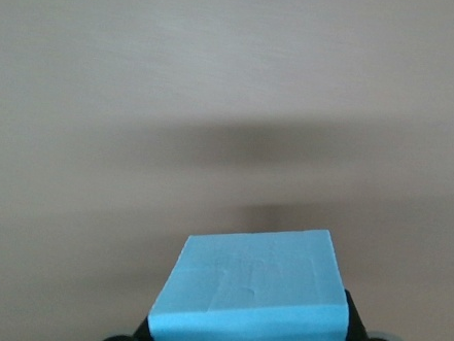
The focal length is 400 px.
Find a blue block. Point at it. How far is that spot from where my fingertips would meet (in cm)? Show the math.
Where the fingertips would meet: at (258, 306), depth ≈ 16.4 cm
Blue block: at (249, 316), depth ≈ 12.6 cm
Forward = object depth - fingertip depth = 12.6 - 16.4 = -3.8 cm
Right of the fingertips ≈ 0.0 cm
Down from the fingertips ≈ -1.1 cm
Straight-line distance = √(forward² + right² + down²) = √((-3.8)² + 0.0² + (-1.1)²) = 4.0 cm
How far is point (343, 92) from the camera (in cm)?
27.5
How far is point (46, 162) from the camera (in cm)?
26.6
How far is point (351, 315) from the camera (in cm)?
13.3
